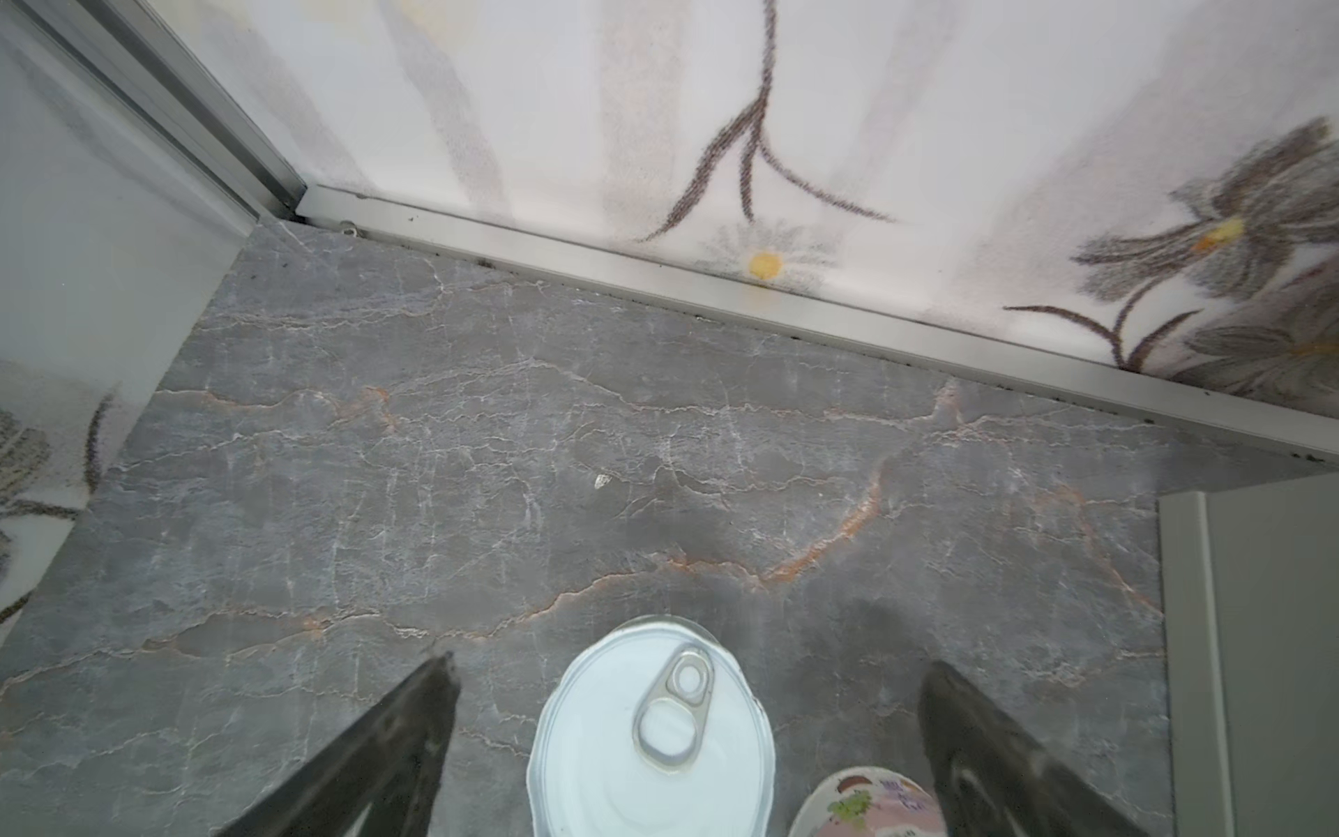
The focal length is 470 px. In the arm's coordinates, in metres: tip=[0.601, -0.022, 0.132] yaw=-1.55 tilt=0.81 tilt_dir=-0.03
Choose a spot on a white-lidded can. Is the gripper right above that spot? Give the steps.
White-lidded can: at (651, 732)
Spot straight below the gripper: (669, 648)
Gap right in the image ≈ -0.005 m
Gap up in the image ≈ -0.022 m
Image right, in the arm's axes = (cos(yaw), sin(yaw)) = (cos(-1.55), sin(-1.55)) = (0.021, -1.000)
Image up, in the arm's axes = (-sin(yaw), cos(yaw)) = (1.000, 0.021)
Move = gap right * image right + gap up * image up = -0.005 * (0.021, -1.000) + (-0.022) * (1.000, 0.021) = (-0.022, 0.005) m
Goal = tip + move = (0.601, -0.022) + (-0.022, 0.005) = (0.579, -0.017) m
Length of the move = sqrt((-0.022)^2 + 0.005^2) = 0.023 m
Lined up (within 0.02 m)? 0.023 >= 0.02, so no
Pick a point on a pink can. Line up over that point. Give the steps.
Pink can: at (870, 804)
Spot straight below the gripper: (669, 648)
Gap right in the image ≈ 0.074 m
Gap up in the image ≈ -0.052 m
Image right, in the arm's axes = (cos(yaw), sin(yaw)) = (cos(-1.55), sin(-1.55)) = (0.021, -1.000)
Image up, in the arm's axes = (-sin(yaw), cos(yaw)) = (1.000, 0.021)
Move = gap right * image right + gap up * image up = 0.074 * (0.021, -1.000) + (-0.052) * (1.000, 0.021) = (-0.050, -0.075) m
Goal = tip + move = (0.601, -0.022) + (-0.050, -0.075) = (0.551, -0.097) m
Length of the move = sqrt((-0.050)^2 + (-0.075)^2) = 0.090 m
Lined up before the move (within 0.02 m)? 0.090 >= 0.02, so no
